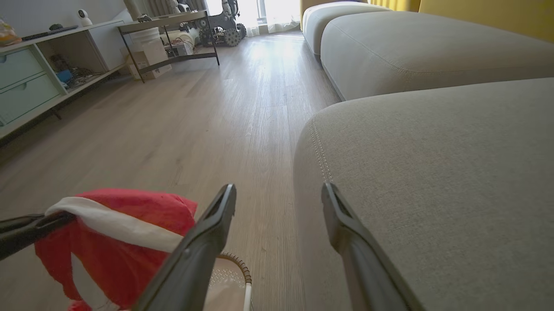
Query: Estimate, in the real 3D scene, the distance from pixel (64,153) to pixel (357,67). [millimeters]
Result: 1551
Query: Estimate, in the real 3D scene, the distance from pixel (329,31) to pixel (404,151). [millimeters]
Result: 1273
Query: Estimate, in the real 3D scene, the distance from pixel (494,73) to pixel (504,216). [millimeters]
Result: 527
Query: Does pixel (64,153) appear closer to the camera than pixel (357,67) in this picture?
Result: No.
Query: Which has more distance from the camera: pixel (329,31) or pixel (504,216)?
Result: pixel (329,31)
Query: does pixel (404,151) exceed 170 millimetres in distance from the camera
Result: Yes.
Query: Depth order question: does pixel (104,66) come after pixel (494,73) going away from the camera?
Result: Yes.
